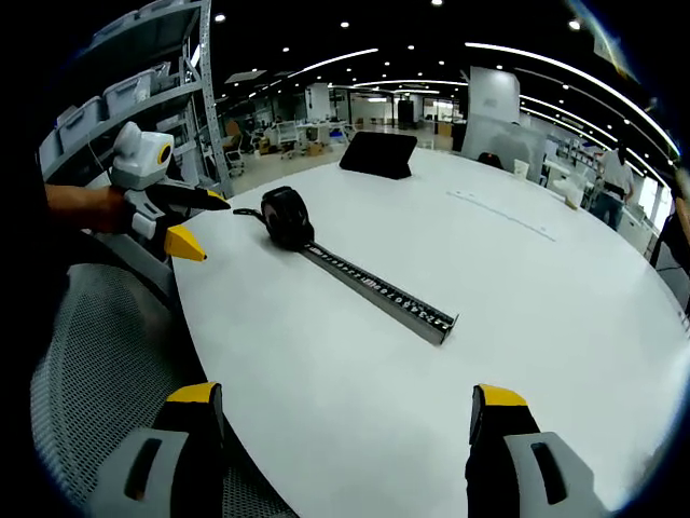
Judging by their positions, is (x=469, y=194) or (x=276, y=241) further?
(x=469, y=194)

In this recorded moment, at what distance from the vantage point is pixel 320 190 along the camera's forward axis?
516mm

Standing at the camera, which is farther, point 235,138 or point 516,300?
point 235,138

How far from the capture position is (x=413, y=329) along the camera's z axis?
0.699 feet

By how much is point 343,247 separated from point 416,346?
0.181 m

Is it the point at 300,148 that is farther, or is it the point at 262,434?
the point at 300,148

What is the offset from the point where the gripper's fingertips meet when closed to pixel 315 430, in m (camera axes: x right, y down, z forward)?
(-0.030, 0.059, 0.021)

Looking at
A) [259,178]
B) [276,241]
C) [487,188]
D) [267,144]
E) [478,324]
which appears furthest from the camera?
[267,144]

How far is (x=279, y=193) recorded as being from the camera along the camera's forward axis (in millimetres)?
301

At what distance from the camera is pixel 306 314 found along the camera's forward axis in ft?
0.779

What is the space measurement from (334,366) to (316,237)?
0.216m

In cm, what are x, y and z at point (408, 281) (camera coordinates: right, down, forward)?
(7.2, 0.9, 26.8)

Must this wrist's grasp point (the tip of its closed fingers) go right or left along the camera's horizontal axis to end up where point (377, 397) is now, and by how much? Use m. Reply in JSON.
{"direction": "right", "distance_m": 0.020}

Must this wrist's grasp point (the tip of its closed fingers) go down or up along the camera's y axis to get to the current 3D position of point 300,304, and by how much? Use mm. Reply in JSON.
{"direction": "up", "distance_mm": 28}

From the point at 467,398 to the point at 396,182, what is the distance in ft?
1.664

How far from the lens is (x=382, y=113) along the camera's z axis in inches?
177.95

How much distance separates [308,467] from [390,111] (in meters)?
6.047

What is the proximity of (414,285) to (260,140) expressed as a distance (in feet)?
17.616

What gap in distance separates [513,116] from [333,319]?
5.305 m

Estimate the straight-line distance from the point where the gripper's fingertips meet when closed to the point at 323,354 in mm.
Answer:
80

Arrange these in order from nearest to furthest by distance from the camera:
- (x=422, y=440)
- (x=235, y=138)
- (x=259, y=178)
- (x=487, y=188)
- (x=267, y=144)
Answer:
(x=422, y=440), (x=487, y=188), (x=259, y=178), (x=235, y=138), (x=267, y=144)

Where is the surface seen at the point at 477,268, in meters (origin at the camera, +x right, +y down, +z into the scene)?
(0.177, -0.008, 0.279)

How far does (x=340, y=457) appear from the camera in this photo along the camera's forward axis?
0.425ft

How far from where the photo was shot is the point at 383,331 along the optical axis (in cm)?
21.6

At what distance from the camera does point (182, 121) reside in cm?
127.2

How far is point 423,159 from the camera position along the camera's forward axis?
0.762 m

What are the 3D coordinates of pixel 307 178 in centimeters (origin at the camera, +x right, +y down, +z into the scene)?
(-11.5, -27.1, 60.3)
